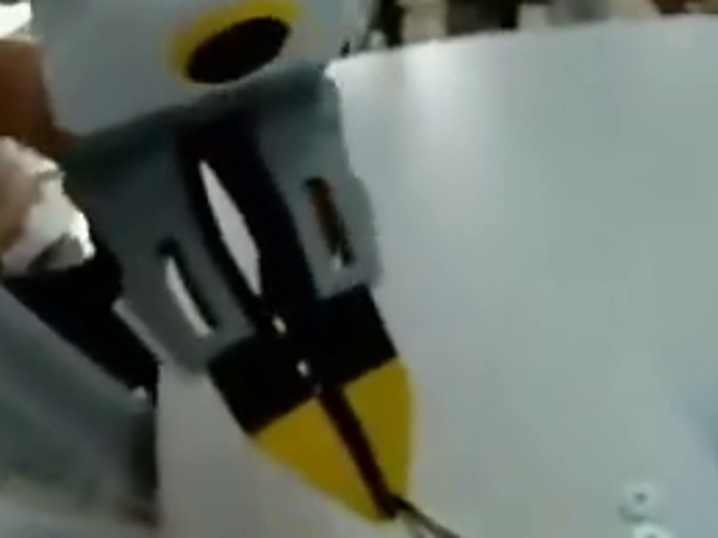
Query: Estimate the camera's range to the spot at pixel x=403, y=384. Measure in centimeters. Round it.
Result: 17
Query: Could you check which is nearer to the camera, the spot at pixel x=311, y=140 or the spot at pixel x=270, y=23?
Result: spot at pixel x=270, y=23
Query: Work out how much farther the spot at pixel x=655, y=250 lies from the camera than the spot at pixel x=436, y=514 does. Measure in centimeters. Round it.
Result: 10
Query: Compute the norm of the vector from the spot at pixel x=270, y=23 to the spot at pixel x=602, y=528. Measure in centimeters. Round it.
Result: 22
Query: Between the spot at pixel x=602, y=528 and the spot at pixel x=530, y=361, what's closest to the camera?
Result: spot at pixel x=602, y=528
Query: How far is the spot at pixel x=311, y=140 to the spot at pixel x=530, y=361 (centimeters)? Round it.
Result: 18
